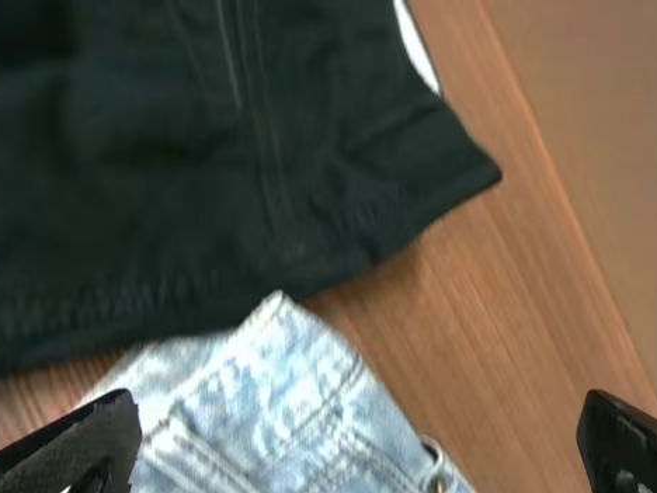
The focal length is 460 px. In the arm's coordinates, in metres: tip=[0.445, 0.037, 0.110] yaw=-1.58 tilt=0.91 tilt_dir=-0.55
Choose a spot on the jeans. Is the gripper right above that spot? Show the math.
Jeans: pixel (275, 426)
Where the gripper would land: (229, 403)
Gap right in the image ~ 0.017 m
Gap up in the image ~ -0.009 m
Image right, in the arm's axes = (cos(yaw), sin(yaw)) = (cos(-1.58), sin(-1.58)) = (-0.009, -1.000)
Image up, in the arm's axes = (-sin(yaw), cos(yaw)) = (1.000, -0.009)
Move = gap right * image right + gap up * image up = 0.017 * (-0.009, -1.000) + (-0.009) * (1.000, -0.009) = (-0.009, -0.017) m
Goal = tip + move = (0.445, 0.037) + (-0.009, -0.017) = (0.436, 0.020) m
Length of the move = sqrt((-0.009)**2 + (-0.017)**2) = 0.019 m
Lined up (within 0.02 m)? 0.019 < 0.02, so yes
